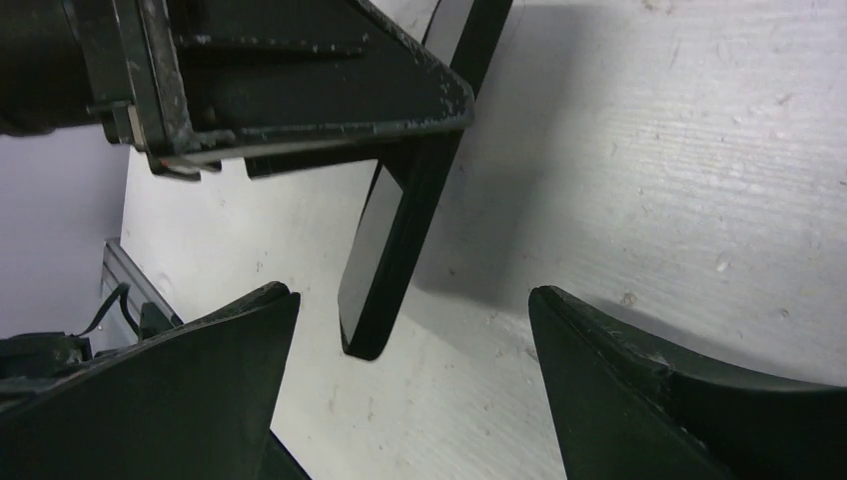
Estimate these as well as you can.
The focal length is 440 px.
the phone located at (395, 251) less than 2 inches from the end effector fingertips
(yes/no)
yes

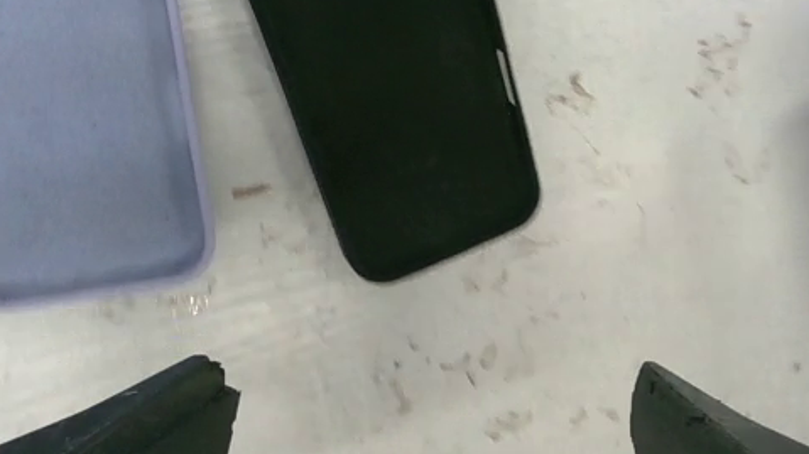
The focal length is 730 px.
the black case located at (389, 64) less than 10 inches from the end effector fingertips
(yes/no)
yes

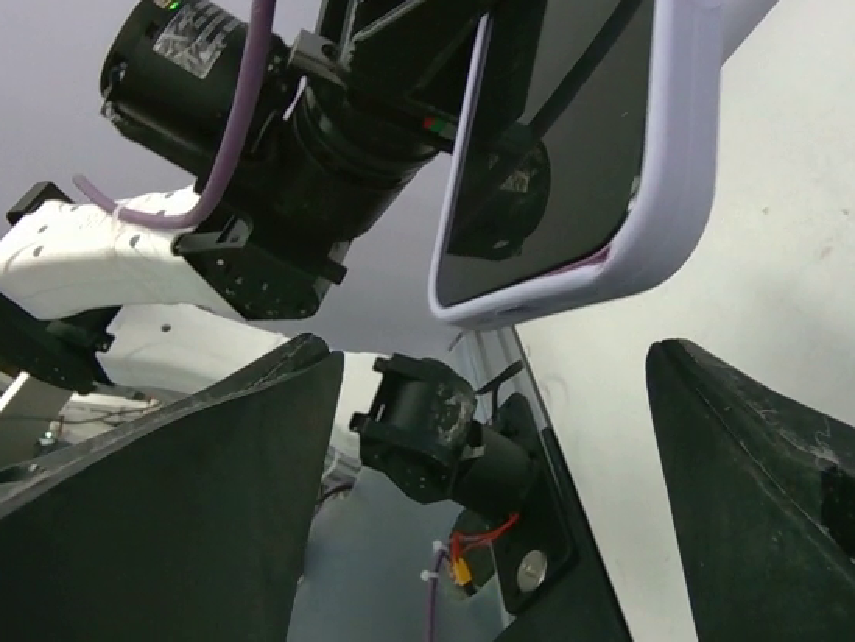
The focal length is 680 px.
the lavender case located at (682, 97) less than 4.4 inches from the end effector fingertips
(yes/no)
yes

